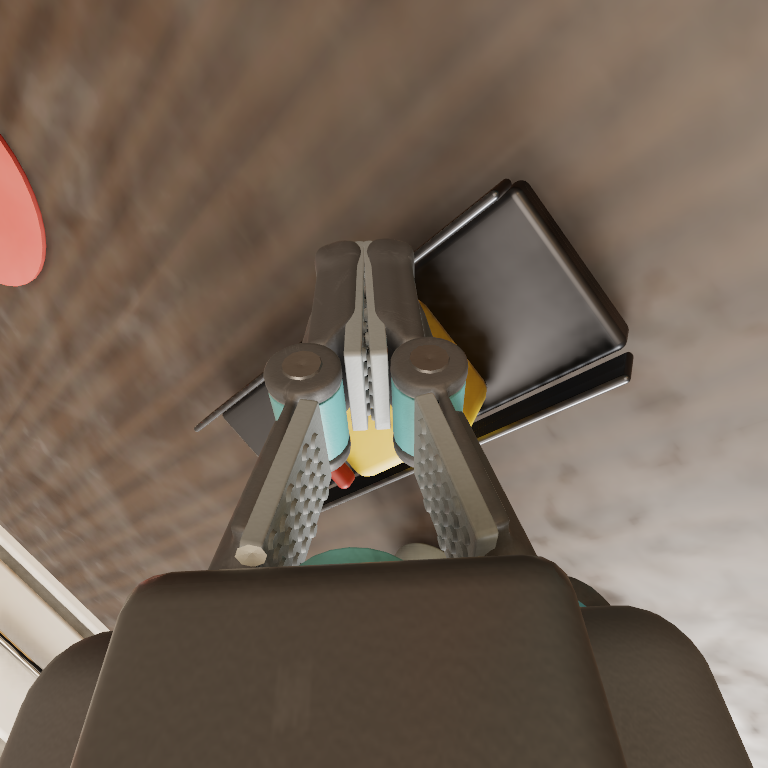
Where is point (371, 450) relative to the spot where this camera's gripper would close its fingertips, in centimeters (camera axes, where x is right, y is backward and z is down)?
(0.0, -5.2, 4.2)

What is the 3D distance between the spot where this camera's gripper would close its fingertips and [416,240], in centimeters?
6.3

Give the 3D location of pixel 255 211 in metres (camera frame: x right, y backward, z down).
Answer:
(-0.051, -0.209, -0.068)

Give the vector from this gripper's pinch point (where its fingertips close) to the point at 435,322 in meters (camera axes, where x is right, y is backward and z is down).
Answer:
(0.021, -0.042, -0.002)

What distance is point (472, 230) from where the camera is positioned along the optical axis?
162mm

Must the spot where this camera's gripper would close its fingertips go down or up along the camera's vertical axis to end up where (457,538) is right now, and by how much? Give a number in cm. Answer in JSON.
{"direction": "down", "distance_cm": 4.4}

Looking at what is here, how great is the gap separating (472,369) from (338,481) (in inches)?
2.44

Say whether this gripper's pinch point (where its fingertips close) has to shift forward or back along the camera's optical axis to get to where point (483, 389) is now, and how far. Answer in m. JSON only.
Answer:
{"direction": "forward", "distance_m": 0.046}

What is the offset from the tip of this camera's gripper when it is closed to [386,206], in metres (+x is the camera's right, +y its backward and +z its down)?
(0.005, -0.050, -0.043)

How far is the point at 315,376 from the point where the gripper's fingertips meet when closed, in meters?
0.040

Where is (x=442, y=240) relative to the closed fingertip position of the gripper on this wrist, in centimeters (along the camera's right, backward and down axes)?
(2.1, -1.6, -2.2)

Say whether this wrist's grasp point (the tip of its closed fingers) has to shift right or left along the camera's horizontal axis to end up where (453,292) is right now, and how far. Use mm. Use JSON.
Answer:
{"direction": "right", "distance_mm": 27}

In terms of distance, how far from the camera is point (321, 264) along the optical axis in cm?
12.9

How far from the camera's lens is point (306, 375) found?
3.90 inches

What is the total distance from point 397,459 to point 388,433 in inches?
0.45

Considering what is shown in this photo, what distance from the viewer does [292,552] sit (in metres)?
0.089

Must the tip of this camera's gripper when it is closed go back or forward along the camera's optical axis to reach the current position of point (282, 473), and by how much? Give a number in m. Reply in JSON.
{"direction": "back", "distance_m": 0.050}

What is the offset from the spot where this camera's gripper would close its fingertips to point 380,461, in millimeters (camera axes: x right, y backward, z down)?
(3, -53, 46)

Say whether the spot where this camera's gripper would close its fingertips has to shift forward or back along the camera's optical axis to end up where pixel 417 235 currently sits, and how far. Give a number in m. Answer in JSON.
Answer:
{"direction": "forward", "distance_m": 0.051}
